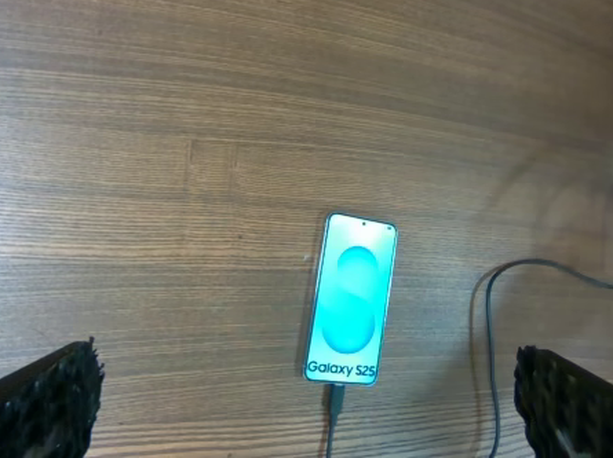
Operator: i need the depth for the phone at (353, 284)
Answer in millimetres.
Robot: 397 mm
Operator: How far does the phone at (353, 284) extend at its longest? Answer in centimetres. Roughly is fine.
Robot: 15 cm
